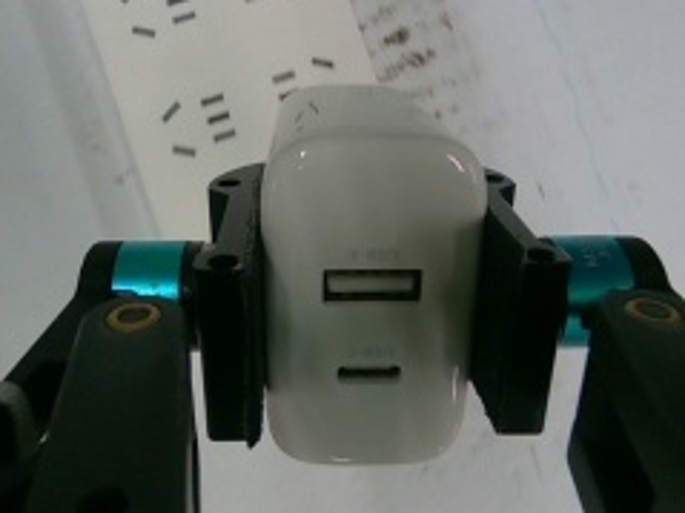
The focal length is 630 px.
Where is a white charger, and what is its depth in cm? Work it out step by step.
Pixel: (374, 184)
Endpoints: (267, 275), (474, 275)
Apparent size = 474 − 267 = 207 px
Physical size ≈ 3.1 cm
Depth = focal length × physical size / apparent size = 630 × 3.1 / 207 = 9.4 cm
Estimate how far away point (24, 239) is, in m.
0.229
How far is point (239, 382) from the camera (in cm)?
8.5
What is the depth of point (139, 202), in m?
0.233
